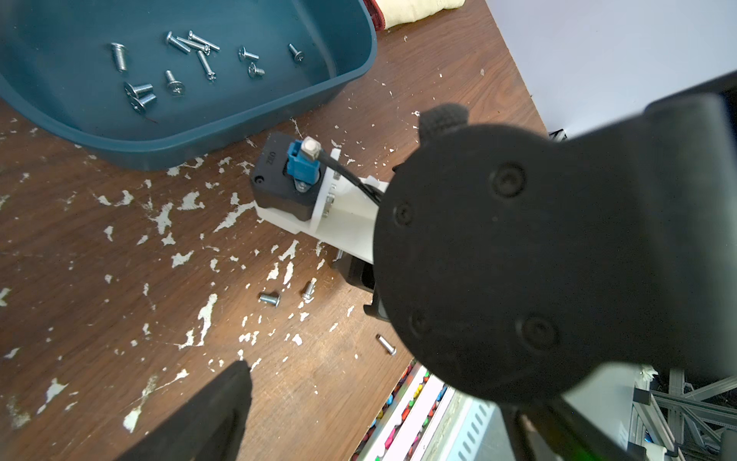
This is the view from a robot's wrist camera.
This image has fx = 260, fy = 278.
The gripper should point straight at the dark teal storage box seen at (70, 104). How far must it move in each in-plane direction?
left 7.8 inches and up 3.1 inches
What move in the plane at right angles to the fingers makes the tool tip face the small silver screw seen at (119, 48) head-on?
left 7.1 inches and up 4.4 inches
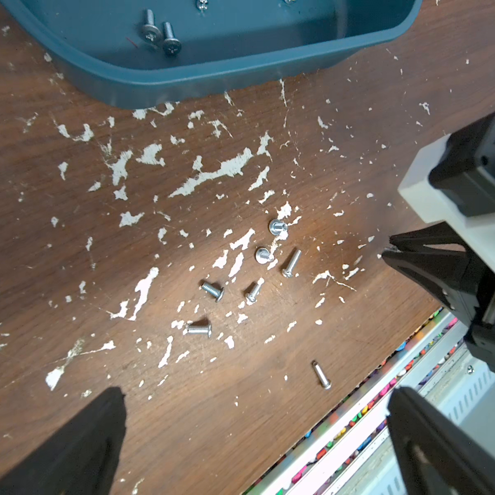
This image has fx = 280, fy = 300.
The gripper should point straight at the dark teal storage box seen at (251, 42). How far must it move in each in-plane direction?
left 0.0 inches and up 4.7 inches
